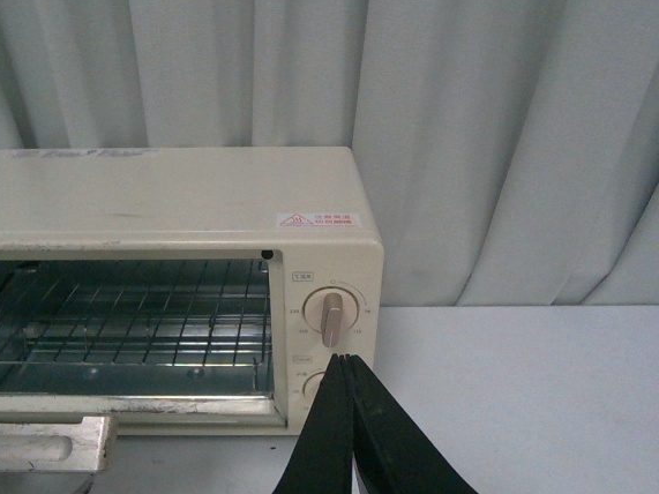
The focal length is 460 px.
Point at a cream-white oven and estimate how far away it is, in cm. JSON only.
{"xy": [65, 301], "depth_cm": 49.0}
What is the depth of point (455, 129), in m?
0.443
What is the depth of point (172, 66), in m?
0.406
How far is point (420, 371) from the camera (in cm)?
47.3
